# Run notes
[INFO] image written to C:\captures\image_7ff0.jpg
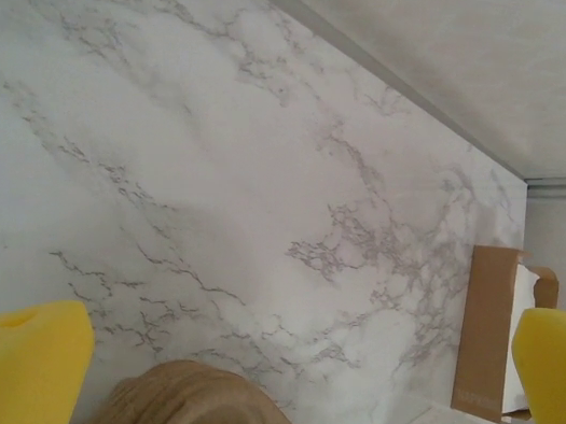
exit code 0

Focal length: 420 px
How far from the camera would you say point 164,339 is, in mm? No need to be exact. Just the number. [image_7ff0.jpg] 242
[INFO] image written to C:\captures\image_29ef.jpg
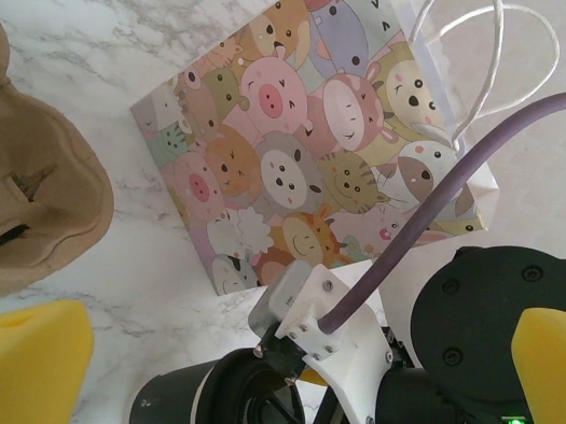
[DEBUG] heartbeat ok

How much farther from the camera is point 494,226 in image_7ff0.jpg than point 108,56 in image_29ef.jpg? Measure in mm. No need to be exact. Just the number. 187
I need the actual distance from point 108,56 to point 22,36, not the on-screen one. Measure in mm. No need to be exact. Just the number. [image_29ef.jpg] 77
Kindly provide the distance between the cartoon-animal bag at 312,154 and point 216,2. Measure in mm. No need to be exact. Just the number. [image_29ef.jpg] 372
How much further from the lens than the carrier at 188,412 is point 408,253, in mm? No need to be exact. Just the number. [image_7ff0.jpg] 268
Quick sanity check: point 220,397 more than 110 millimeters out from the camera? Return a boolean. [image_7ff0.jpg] True
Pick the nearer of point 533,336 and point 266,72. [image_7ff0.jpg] point 533,336
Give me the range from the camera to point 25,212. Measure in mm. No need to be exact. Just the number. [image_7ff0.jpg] 192
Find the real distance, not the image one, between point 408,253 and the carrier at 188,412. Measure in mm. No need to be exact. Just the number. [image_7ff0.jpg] 315
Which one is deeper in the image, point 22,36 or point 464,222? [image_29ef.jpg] point 22,36
